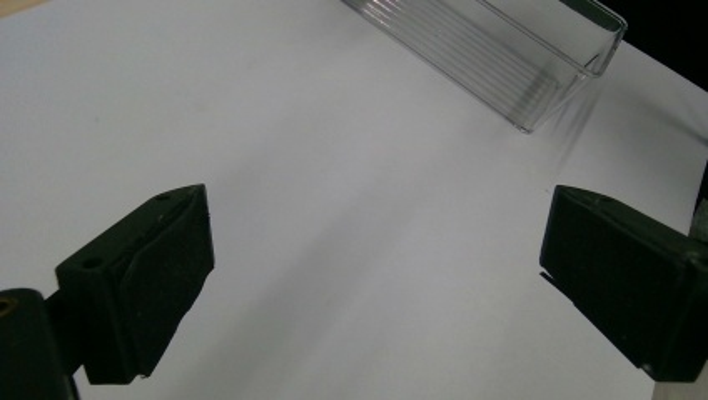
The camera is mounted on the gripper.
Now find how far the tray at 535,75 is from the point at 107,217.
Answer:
14.9 inches
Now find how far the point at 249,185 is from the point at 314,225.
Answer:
2.0 inches
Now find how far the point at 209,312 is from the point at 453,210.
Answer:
6.9 inches
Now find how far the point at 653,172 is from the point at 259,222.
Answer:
14.2 inches
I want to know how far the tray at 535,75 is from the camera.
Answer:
14.0 inches
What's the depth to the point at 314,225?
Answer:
9.3 inches
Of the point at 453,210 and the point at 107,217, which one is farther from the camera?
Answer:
The point at 453,210
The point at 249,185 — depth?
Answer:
9.4 inches
